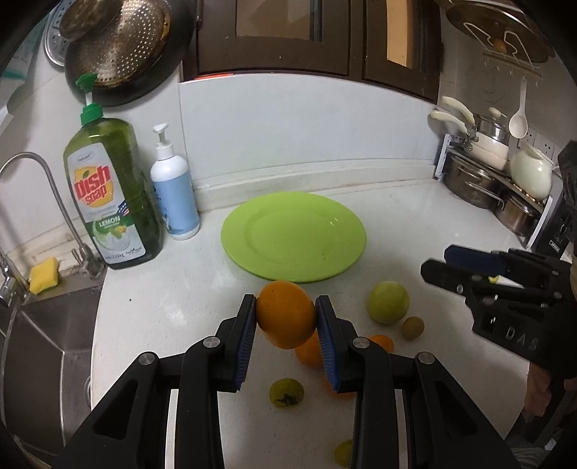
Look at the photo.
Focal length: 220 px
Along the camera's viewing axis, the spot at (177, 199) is 29.4 cm out.
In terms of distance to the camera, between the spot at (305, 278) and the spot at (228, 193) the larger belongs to the spot at (228, 193).
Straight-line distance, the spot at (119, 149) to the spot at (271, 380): 31.4 cm.
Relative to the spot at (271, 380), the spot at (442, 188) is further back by 37.4 cm.
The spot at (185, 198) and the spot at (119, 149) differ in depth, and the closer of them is the spot at (119, 149).
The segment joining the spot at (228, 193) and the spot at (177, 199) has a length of 12.8 cm.
